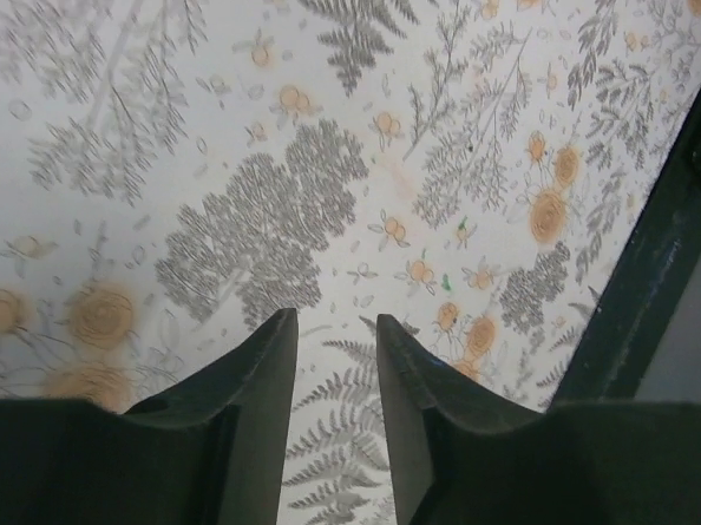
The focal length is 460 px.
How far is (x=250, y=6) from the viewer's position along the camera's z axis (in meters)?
0.22

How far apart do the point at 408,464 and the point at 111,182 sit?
0.18m

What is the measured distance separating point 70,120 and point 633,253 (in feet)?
1.47

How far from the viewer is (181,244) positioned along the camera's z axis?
0.22 meters

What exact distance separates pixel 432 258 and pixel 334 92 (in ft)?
0.40

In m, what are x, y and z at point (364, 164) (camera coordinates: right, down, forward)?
(0.008, -0.056, 0.267)

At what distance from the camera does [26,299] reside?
19.3 cm

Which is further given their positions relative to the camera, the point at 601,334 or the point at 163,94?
the point at 601,334

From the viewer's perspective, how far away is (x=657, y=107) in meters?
0.41

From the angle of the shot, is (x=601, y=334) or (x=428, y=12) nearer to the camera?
(x=428, y=12)

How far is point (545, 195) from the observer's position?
35.1 cm

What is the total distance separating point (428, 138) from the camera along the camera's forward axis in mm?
287

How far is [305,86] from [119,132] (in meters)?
0.09

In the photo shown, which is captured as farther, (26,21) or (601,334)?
(601,334)

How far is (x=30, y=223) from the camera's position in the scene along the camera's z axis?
0.622ft

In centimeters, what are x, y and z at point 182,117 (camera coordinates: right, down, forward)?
(-7.8, -6.8, 21.4)

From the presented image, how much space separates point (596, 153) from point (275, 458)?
1.189 feet

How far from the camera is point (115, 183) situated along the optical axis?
8.01 inches

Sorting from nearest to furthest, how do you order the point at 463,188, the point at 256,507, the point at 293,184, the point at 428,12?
the point at 256,507
the point at 293,184
the point at 428,12
the point at 463,188

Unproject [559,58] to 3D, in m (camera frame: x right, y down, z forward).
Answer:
(0.151, -0.147, 0.335)

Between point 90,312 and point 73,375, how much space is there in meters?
0.03

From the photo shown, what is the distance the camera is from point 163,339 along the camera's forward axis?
22.5 cm

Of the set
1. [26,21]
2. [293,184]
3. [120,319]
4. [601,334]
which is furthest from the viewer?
[601,334]
